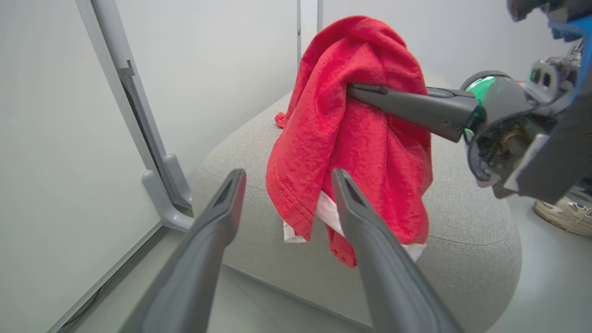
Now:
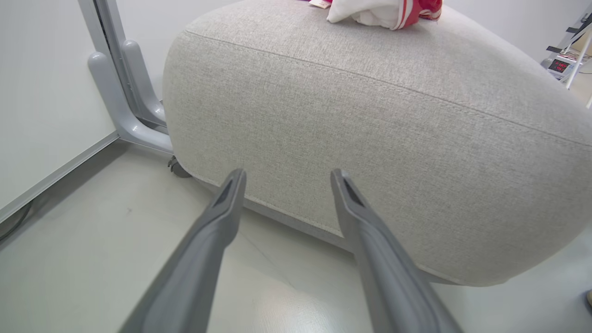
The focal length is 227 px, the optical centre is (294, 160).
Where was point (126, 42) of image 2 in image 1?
[166, 156]
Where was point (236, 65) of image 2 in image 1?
hidden
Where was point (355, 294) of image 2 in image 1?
out of view
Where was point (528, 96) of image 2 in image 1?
[428, 208]
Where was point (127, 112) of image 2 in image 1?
[169, 205]
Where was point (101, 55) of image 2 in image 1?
[150, 172]
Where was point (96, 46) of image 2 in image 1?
[147, 166]
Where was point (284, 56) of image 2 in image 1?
[262, 189]
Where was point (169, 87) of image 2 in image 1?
[194, 203]
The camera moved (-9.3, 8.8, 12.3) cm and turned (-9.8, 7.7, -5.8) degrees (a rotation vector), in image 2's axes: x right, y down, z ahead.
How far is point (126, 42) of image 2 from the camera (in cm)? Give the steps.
Match in image 1: (166, 156)
Lens distortion: too large to triangulate
Estimated depth: about 45.2 cm
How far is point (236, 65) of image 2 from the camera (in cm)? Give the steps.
Match in image 1: hidden, so can't triangulate
Estimated depth: about 25.0 cm
